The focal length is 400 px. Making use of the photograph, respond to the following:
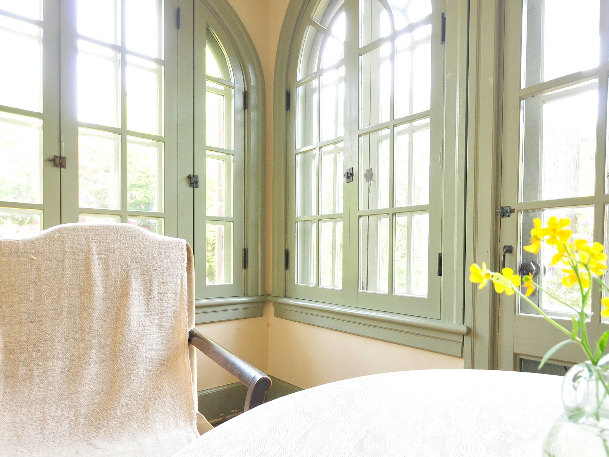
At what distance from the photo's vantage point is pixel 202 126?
7.48 ft

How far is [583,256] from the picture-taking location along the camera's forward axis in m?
0.41

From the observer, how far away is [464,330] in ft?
4.60

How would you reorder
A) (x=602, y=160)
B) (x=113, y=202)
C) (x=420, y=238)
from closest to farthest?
(x=602, y=160)
(x=420, y=238)
(x=113, y=202)

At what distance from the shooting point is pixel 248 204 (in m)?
2.44

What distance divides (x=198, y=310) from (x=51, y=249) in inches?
39.7

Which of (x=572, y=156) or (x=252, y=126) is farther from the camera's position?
(x=252, y=126)

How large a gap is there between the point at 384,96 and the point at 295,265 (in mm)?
1047

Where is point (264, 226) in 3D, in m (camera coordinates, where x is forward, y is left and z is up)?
(2.50, 0.23, 0.00)

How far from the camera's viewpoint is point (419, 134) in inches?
67.3

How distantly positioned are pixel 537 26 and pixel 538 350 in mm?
1151

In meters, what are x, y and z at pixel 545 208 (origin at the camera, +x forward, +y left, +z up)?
(1.24, -0.81, 0.07)

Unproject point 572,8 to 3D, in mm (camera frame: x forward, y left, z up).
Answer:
(1288, -919, 751)

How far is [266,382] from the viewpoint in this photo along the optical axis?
3.05ft

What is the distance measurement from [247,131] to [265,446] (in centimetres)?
212

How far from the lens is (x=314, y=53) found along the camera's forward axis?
2.34m

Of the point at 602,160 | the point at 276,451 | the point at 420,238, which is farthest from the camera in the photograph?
the point at 420,238

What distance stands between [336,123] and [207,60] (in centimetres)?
84

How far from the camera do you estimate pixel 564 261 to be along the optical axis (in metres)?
0.45

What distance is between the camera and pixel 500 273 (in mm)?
1364

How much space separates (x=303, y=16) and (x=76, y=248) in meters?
1.80

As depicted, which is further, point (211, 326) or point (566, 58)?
point (211, 326)

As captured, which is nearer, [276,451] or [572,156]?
[276,451]
